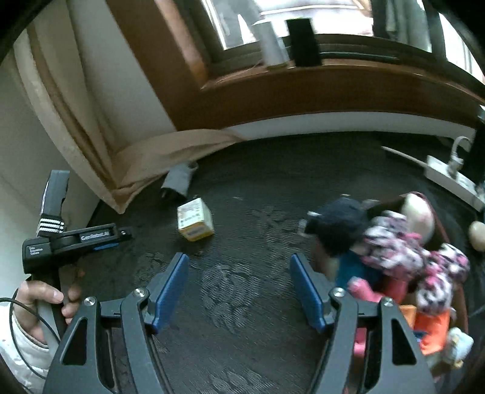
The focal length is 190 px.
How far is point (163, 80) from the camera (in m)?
0.325
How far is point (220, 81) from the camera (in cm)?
33.3
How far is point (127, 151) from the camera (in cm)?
44.7
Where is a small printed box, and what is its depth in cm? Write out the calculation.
Location: (194, 216)
Edge pixels: (187, 202), (201, 238)
Size in the image = sqrt((201 - 187)^2 + (238 - 202)^2) = 39 px
Actual size: about 6.4 cm
Depth = focal length * actual size / size in the image = 190 * 6.4 / 39 = 31.2 cm
